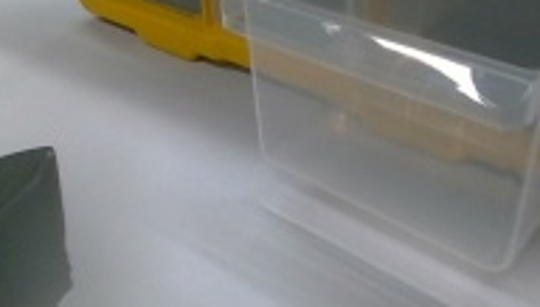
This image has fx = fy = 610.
depth offset point (125,159) relative to point (518,150):
5.5 in
excess range of point (15,1) relative to point (1,204):
17.1 in
point (192,105) camera range:
14.0 in
nearest pick (point (184,237), point (476,291)):
Point (476,291)
measured distance point (1,204) to point (476,291):
7.7 in
